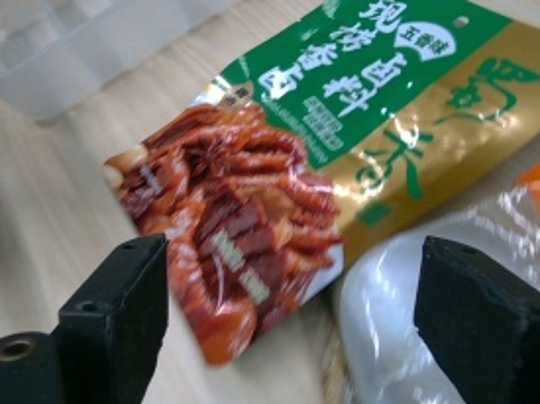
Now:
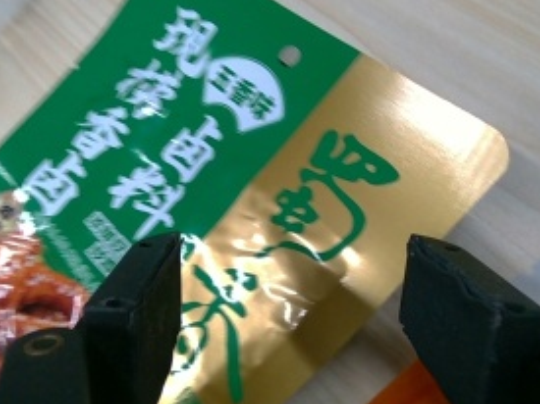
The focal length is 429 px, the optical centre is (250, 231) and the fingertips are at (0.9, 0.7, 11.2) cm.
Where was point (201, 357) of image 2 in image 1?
[385, 181]
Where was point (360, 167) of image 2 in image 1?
[513, 74]
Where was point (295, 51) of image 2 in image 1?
[465, 19]
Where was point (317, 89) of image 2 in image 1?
[481, 37]
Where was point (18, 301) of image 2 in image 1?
[244, 145]
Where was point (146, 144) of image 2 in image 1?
[349, 65]
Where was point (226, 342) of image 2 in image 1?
[406, 171]
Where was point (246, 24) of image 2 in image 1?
[430, 4]
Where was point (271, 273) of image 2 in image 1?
[444, 130]
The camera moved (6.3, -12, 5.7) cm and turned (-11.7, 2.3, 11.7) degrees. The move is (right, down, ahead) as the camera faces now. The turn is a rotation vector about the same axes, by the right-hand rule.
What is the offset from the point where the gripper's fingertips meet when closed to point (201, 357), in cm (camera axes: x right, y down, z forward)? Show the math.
Match in image 1: (385, 181)
Lens distortion: small
Without the rotation = (385, 181) rotated by (11.7, -2.3, -11.7) degrees = (350, 64)
Disparity in y = 64 - 357 = -293 px
Pixels from centre = 64 - 231 = -167 px
Depth = (focal length × move down - pixels from centre × move ahead) / disparity = (429 × (-12) - (-167) × 5.7) / (-293) = (-5148 - (-951.9)) / (-293) = -4196.1 / (-293) = 14.3 cm
Right of the camera = (x - centre x) × depth / focal length = (201 - 250) × 14.3 / 429 = -1.6 cm
Down from the camera = (y - centre y) × depth / focal length = (357 - 231) × 14.3 / 429 = 4.2 cm
From the fingertips = (right, down, depth) - fingertips = (-1.6, 4.2, 14.3) - (0.9, 0.7, 11.2) = (-2.5, 3.5, 3.1) cm
Between the fingers? no
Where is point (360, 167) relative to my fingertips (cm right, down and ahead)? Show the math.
Match in image 1: (513, 74)
Lens distortion: small
Without the rotation = (513, 74) rotated by (11.7, -2.3, -11.7) degrees = (469, -85)
Disparity in y = -85 - 167 = -252 px
Pixels from centre = -85 - 231 = -316 px
Depth = (focal length × move down - pixels from centre × move ahead) / disparity = (429 × (-12) - (-316) × 5.7) / (-252) = (-5148 - (-1801.2)) / (-252) = -3346.8 / (-252) = 13.3 cm
Right of the camera = (x - centre x) × depth / focal length = (360 - 250) × 13.3 / 429 = 3.4 cm
Down from the camera = (y - centre y) × depth / focal length = (167 - 231) × 13.3 / 429 = -2.0 cm
From the fingertips = (right, down, depth) - fingertips = (3.4, -2.0, 13.3) - (0.9, 0.7, 11.2) = (2.5, -2.7, 2.1) cm
Between the fingers? no
